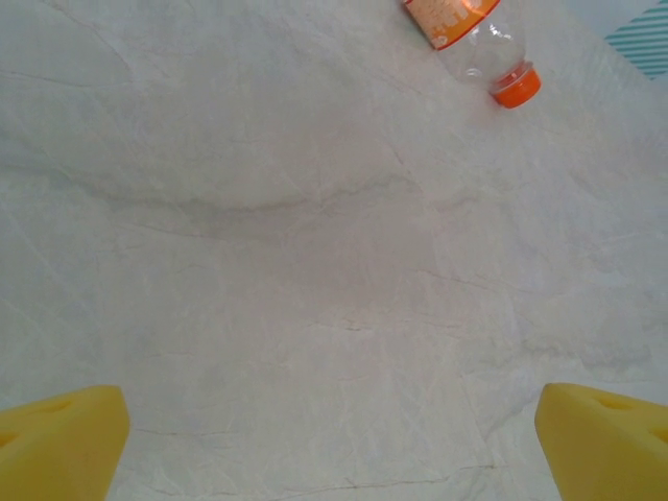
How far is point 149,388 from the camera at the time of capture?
17.8 cm

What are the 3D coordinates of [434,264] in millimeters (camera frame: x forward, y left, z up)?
(261, -68, -8)

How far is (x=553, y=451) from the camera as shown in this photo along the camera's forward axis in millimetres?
88

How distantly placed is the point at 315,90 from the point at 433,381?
7.45 inches

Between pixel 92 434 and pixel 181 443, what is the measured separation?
0.366ft

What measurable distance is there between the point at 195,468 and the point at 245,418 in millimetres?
29

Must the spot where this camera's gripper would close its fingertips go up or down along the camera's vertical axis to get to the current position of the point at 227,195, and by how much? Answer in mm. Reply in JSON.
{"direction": "up", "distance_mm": 64}

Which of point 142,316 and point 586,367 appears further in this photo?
point 586,367

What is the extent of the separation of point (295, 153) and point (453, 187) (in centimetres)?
11.6

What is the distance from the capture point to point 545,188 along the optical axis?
327mm

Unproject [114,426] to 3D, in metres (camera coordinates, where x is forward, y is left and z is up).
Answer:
(0.088, 0.046, -0.038)

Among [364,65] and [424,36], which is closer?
[364,65]

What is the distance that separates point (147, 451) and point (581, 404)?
167 millimetres

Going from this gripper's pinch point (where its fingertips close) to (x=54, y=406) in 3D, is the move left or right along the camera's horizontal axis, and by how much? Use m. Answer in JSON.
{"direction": "left", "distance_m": 0.054}

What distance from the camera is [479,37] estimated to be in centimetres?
27.4

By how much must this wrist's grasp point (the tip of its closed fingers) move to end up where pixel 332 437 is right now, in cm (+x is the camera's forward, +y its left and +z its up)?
(11.7, -0.1, -6.0)

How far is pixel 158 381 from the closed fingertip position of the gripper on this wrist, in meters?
0.12

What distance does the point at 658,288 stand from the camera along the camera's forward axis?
0.37 meters

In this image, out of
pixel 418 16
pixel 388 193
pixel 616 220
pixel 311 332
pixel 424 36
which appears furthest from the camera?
pixel 616 220

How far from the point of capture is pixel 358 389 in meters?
0.22

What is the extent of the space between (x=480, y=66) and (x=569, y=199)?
135 millimetres

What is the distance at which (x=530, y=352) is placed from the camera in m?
0.28

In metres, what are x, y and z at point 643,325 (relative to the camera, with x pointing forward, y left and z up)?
(0.348, -0.271, -0.063)

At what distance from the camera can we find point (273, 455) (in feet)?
0.64

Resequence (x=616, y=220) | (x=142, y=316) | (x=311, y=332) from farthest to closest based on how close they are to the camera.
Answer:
(x=616, y=220) → (x=311, y=332) → (x=142, y=316)

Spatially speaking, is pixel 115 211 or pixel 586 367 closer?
pixel 115 211

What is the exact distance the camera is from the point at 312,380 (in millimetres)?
211
